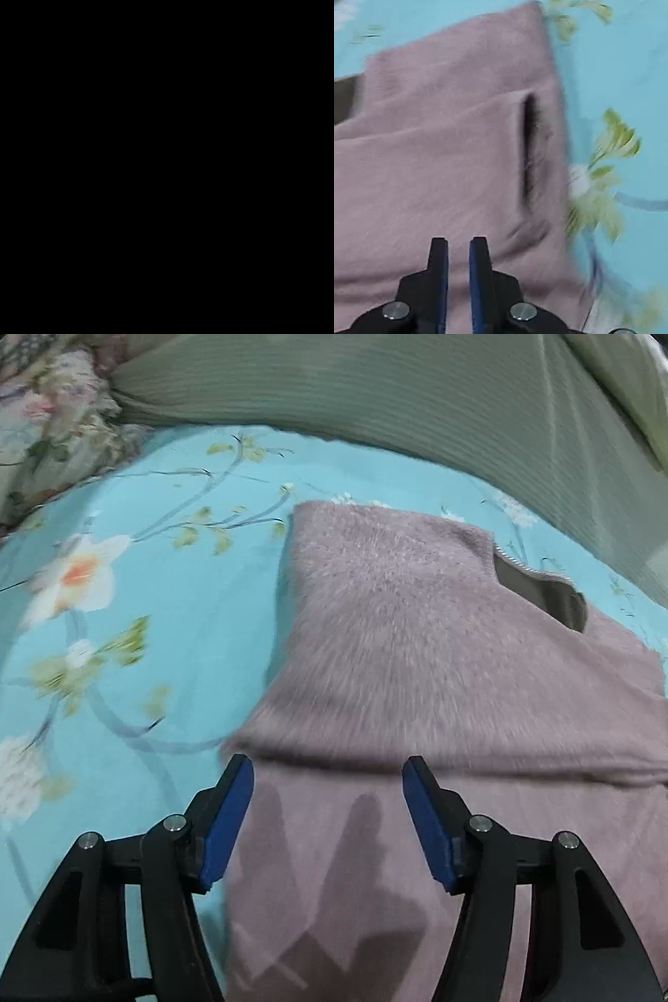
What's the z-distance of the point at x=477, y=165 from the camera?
approx. 20.2 cm
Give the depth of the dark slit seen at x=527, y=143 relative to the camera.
approx. 18.8 cm
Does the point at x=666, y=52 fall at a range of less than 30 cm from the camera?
yes
